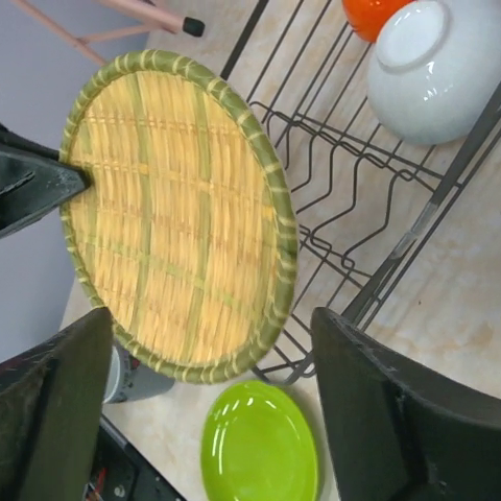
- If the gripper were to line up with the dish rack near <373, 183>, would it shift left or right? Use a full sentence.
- Relative to the gripper, the dish rack near <373, 183> is on the right.
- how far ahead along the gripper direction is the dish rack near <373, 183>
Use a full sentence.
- Ignoring sideways offset, the dish rack near <373, 183> is ahead of the fingertips along the tool axis by 24.6 cm.
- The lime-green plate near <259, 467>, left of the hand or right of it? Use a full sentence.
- Relative to the end effector, the lime-green plate near <259, 467> falls on the right.
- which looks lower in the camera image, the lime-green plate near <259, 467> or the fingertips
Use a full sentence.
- In the camera image, the lime-green plate near <259, 467> appears lower than the fingertips.
